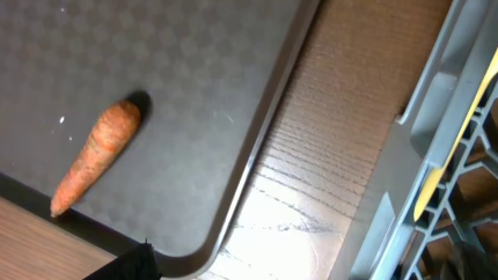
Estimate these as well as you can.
Determine the physical width of the orange carrot at x=115, y=129.
=> 0.9 inches
